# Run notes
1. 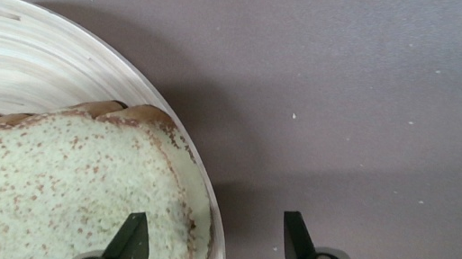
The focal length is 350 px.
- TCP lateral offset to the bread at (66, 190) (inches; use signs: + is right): -3.3
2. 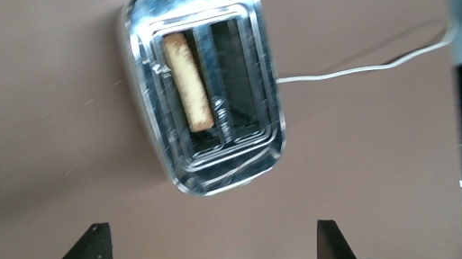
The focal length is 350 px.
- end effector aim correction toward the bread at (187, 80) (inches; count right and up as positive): (-1.6, +2.2)
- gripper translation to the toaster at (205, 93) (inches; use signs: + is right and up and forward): (-1.0, +1.6, +9.2)
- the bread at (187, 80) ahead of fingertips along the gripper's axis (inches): 8.7
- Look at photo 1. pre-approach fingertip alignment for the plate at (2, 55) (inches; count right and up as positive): (-5.1, +3.2)
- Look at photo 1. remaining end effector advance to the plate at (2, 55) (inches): 2.1
